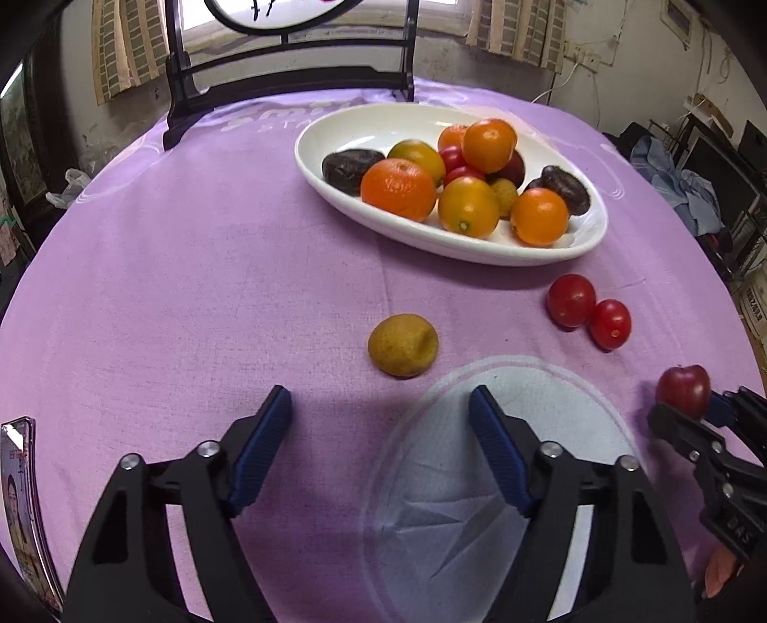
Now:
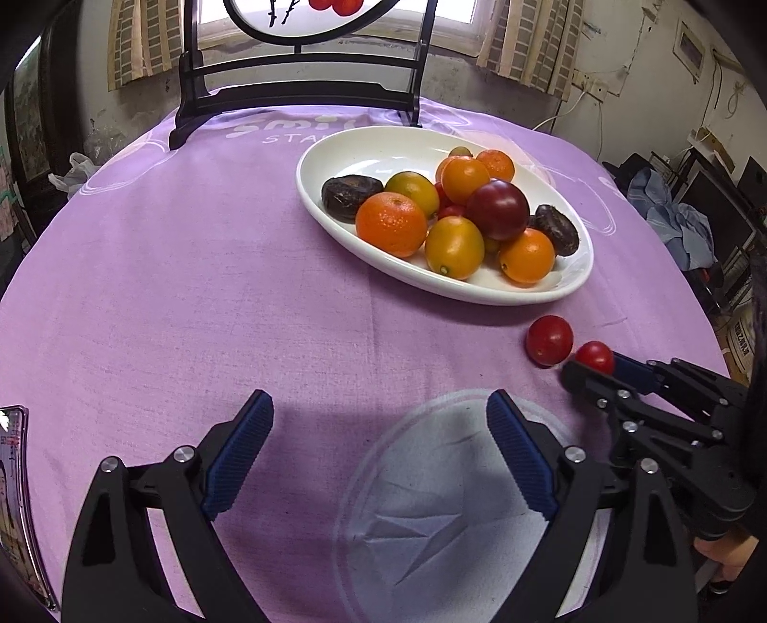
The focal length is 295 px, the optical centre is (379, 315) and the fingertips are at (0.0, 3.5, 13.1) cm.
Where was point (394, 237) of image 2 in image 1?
[403, 203]
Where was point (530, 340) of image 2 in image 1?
[552, 301]
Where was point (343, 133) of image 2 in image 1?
[339, 113]
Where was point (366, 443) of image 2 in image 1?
[389, 421]
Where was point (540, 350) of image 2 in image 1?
[563, 310]
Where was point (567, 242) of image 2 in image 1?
[579, 201]
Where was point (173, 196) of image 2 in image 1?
[170, 192]
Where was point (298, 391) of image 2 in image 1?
[310, 370]
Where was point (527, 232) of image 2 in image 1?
[536, 192]
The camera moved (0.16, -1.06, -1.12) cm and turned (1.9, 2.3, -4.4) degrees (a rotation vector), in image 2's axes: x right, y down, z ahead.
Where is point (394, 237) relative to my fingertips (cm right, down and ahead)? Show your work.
In image 1: (403, 203)
Lens distortion: too large to triangulate
Estimated depth ≈ 16.2 cm
Right of the camera = (x - centre x) · depth / focal length = (394 - 379) · 16.2 / 295 = 0.8 cm
Down from the camera = (y - centre y) · depth / focal length = (237 - 315) · 16.2 / 295 = -4.3 cm
Offset = (right, down, depth) - fingertips = (0.8, -4.3, 16.2) - (0.0, 3.5, 13.1) = (0.8, -7.8, 3.1) cm
Between the fingers? no
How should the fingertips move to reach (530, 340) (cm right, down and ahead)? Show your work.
In image 1: (552, 301)
Lens distortion: too large to triangulate
Estimated depth ≈ 15.9 cm
Right of the camera ≈ 9.0 cm
Down from the camera ≈ 1.5 cm
Offset = (right, down, depth) - fingertips = (9.0, 1.5, 15.9) - (0.0, 3.5, 13.1) = (9.0, -2.0, 2.8) cm
Between the fingers? no
